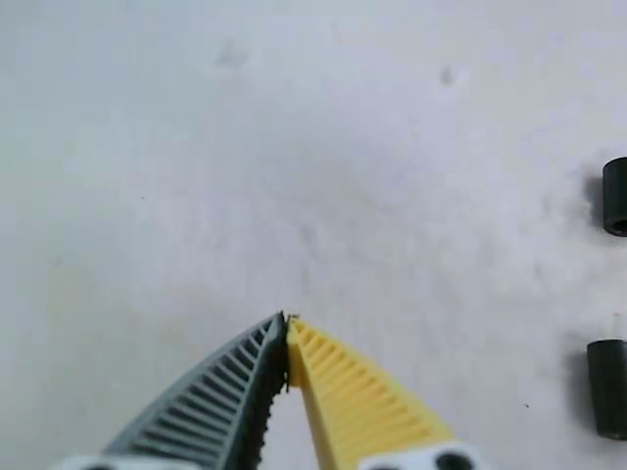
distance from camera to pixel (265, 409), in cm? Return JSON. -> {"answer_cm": 10.4}
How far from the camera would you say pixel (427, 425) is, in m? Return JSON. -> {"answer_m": 0.087}
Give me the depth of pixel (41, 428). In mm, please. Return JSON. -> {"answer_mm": 198}
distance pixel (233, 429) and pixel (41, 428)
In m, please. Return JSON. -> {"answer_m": 0.162}
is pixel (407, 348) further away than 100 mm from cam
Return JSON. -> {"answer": true}
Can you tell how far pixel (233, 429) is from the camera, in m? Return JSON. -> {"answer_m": 0.085}
